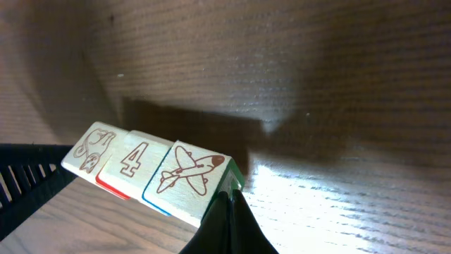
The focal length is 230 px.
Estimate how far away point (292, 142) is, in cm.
10.8
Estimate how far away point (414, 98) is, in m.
0.09
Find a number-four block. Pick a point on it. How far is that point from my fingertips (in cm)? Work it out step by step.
Where the fingertips would meet: pixel (222, 210), depth ≈ 9.5 cm
Number-four block: pixel (158, 171), depth ≈ 10.2 cm
Forward = object depth - fingertip depth = 10.2 - 9.5 = 0.7 cm
Right of the fingertips ≈ -2.9 cm
Down from the fingertips ≈ -1.4 cm
Straight-line distance = √(forward² + right² + down²) = √(0.7² + (-2.9)² + (-1.4)²) = 3.3 cm
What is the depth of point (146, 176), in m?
0.10
